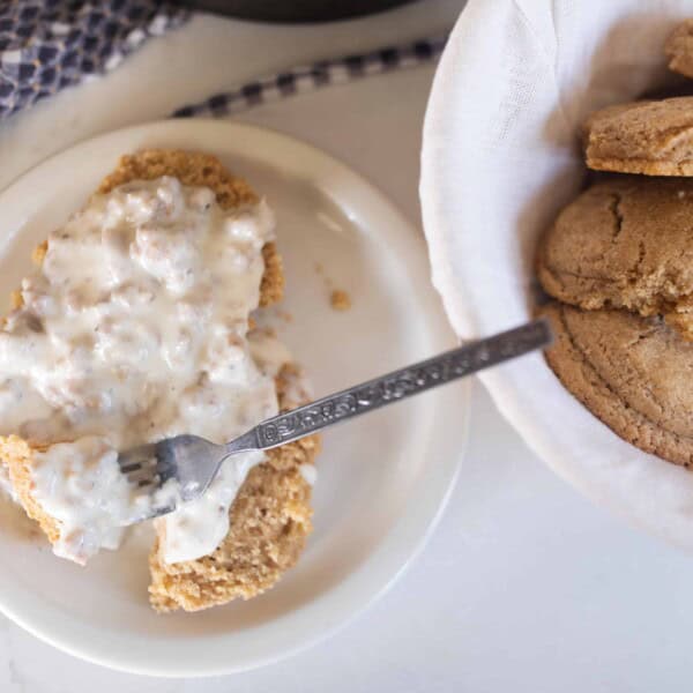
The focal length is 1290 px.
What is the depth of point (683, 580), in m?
0.557
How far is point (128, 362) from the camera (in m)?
0.491
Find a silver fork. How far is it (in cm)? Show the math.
Pixel: (308, 419)
Endpoints: (132, 482), (548, 329)
Span in the image = sqrt((548 - 132)**2 + (482 - 329)**2) = 443 px
True span ~ 15.9 cm
Distance from the camera = focal length * true span / span in the image = 1290 * 15.9 / 443 = 46.3 cm
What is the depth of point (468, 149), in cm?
44.8
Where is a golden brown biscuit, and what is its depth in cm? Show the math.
Pixel: (248, 534)
Endpoints: (186, 610), (318, 439)
Span in the image = sqrt((318 - 186)**2 + (610 - 439)**2) = 216 px
True span ~ 8.6 cm
Distance from the camera = focal length * true span / span in the image = 1290 * 8.6 / 216 = 51.4 cm
